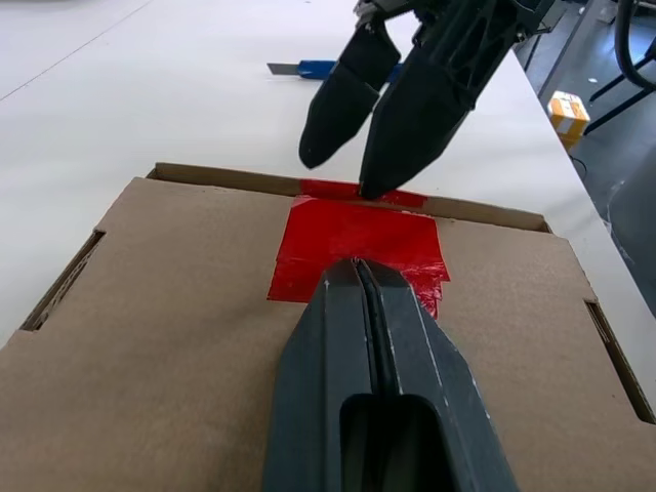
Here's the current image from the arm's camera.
the blue cutter at (308, 70) camera range: 37.6 centimeters
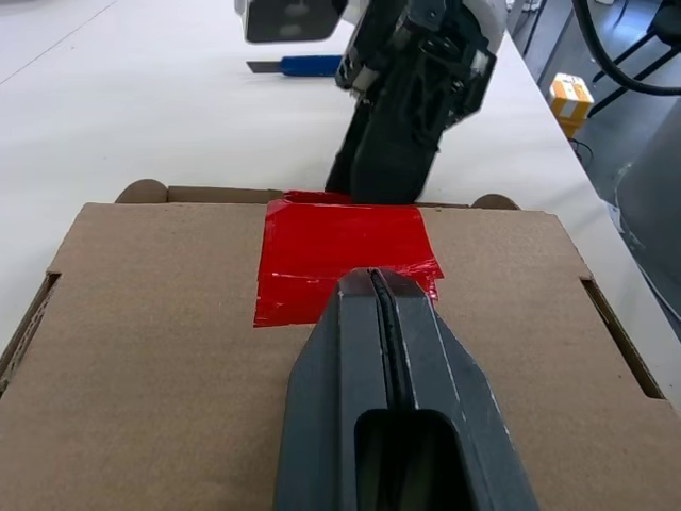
pixel (48, 319) camera range: 10.0 centimeters
